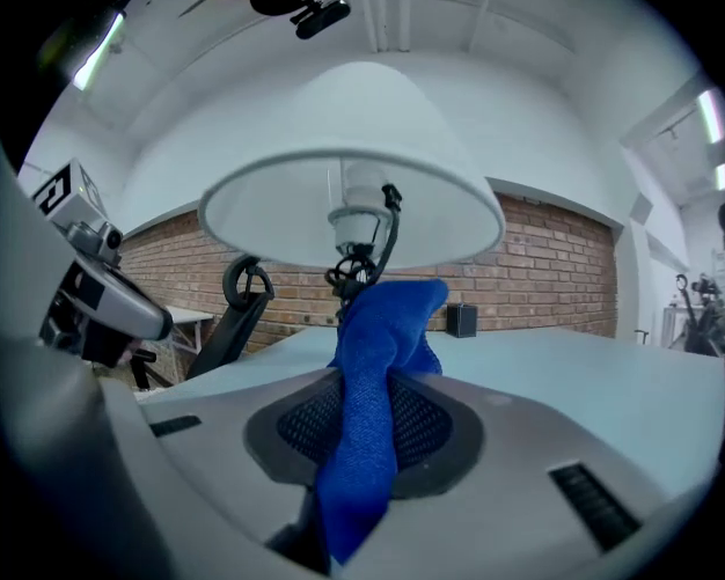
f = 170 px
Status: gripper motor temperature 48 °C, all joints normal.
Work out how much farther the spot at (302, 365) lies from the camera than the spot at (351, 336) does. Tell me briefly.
Roughly 10.2 inches farther from the camera.
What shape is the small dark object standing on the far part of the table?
It is boxy, like a small cube.
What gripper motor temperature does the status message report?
48 °C
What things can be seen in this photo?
A white lampshade with dark wires, a blue cloth, a grey gripper, a pale table, a small dark box, a brick wall and ceiling lights are in view.
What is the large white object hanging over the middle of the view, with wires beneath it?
It is a lampshade.
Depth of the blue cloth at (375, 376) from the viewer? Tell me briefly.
Its depth is about 3.8 inches.
